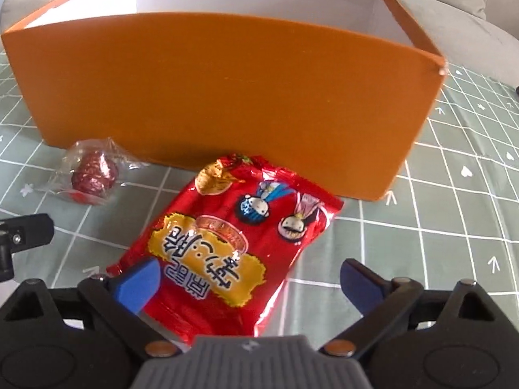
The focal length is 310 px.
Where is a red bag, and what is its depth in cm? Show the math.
Position in the image: (227, 242)
Edges: (166, 209), (282, 283)
Apparent size = √((282 − 166)² + (283 − 209)²) = 138 px
Actual size ≈ 7.4 cm
Distance = focal length × actual size ÷ apparent size = 310 × 7.4 ÷ 138 = 16.6 cm
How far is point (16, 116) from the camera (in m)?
0.260
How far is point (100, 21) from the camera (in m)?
0.131
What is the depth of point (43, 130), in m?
0.211
